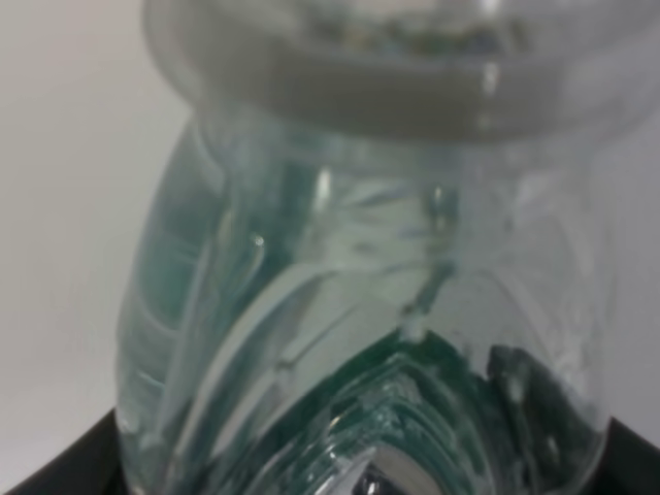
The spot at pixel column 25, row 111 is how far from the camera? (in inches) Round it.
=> Roughly 8 inches.
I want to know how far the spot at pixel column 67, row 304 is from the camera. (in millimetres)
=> 277 millimetres from the camera.
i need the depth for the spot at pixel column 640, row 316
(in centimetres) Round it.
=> Looks like 29 centimetres.
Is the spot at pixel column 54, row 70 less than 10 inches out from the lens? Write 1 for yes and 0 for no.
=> 1
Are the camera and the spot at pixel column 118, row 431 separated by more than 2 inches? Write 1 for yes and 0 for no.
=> 1
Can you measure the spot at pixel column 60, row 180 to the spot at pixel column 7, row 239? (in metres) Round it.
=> About 0.03 metres, straight-line.
